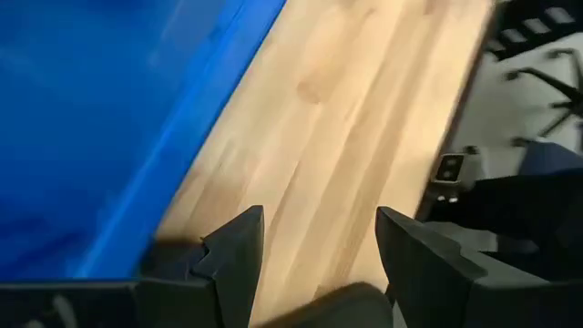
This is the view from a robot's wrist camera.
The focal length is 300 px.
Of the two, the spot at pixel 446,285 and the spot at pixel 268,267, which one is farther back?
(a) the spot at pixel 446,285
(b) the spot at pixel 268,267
(b)
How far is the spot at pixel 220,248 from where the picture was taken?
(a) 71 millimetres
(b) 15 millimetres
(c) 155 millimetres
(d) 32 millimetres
(a)
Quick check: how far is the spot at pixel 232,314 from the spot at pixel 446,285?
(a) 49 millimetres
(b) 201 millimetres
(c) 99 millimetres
(a)
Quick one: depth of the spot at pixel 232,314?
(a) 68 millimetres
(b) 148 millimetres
(a)
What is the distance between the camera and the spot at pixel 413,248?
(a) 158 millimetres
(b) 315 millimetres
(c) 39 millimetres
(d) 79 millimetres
(d)
